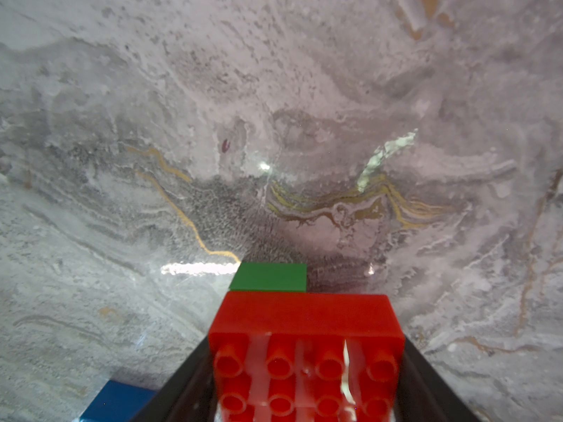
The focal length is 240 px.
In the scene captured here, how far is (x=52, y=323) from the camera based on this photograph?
0.141 metres

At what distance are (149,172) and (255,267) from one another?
6.0 centimetres

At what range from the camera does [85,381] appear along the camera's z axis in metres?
0.153

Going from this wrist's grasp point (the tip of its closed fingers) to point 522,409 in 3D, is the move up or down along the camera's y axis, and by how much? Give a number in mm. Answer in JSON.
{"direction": "down", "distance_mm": 59}

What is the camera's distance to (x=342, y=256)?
11.0 cm

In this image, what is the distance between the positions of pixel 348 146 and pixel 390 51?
3.5 centimetres

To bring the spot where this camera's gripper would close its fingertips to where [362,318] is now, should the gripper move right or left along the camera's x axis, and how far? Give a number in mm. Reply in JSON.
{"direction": "right", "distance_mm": 19}

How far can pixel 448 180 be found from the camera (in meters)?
0.094

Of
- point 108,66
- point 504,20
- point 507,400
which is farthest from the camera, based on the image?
point 507,400

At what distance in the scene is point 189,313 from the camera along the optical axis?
0.130 metres

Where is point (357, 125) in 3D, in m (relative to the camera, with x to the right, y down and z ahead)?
(0.031, -0.032, 0.092)

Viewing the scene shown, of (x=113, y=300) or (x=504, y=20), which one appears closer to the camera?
(x=504, y=20)

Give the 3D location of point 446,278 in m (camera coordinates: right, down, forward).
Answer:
(0.079, 0.030, 0.107)

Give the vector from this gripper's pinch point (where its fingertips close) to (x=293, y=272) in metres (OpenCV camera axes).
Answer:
(-0.004, -0.024, 0.009)

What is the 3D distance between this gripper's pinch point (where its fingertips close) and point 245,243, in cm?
4.7

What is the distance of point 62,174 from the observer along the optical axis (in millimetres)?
113

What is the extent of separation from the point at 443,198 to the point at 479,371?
0.327 ft

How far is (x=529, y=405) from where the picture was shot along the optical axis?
0.126 metres

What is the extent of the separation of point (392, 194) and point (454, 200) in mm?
27

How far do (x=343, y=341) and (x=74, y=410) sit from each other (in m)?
0.189

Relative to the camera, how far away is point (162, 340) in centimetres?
13.7

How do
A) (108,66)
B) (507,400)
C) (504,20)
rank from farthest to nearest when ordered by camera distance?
1. (507,400)
2. (108,66)
3. (504,20)

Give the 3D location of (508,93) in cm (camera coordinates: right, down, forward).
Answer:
(8.7, -4.2, 8.1)

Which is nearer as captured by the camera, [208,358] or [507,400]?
[208,358]

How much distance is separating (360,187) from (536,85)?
0.240 ft

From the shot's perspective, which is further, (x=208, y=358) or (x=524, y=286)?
(x=524, y=286)

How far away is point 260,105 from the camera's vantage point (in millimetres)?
94
